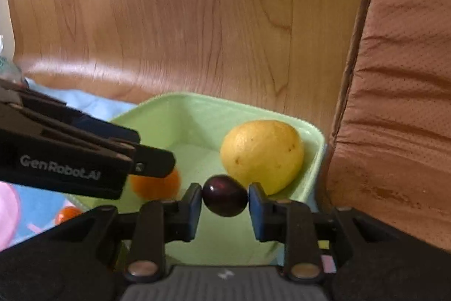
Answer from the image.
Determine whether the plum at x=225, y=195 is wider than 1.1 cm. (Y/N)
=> Y
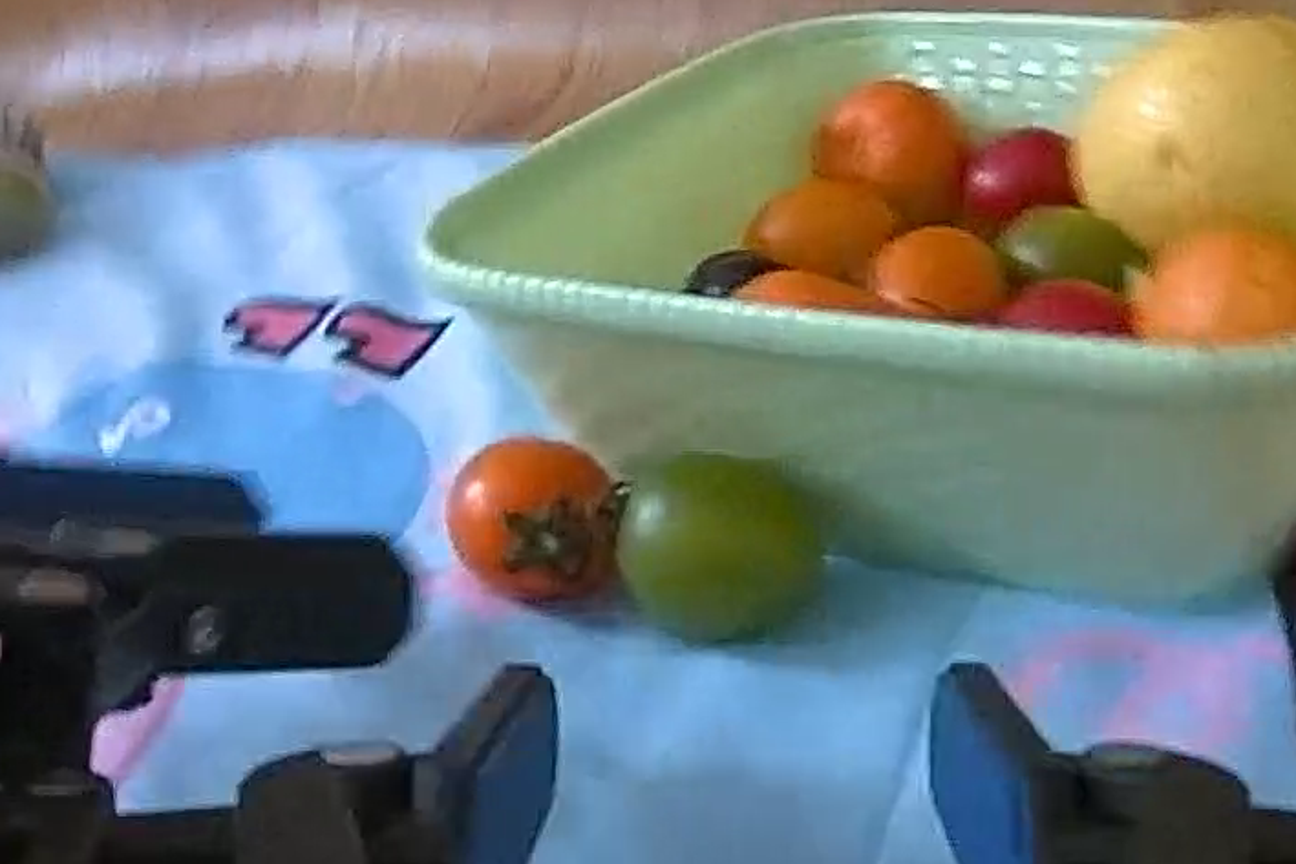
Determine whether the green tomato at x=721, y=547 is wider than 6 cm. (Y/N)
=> N
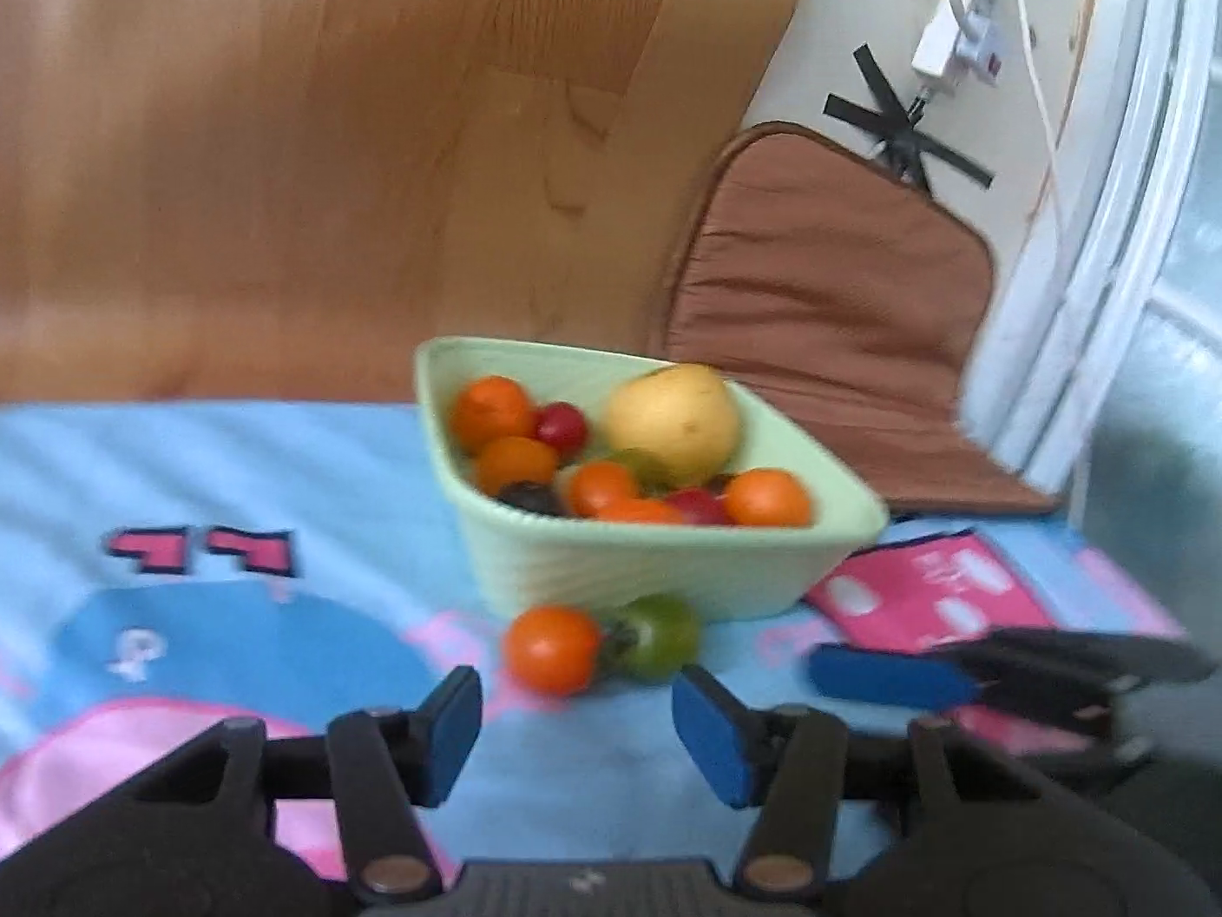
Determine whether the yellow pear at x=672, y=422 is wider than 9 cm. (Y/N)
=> N
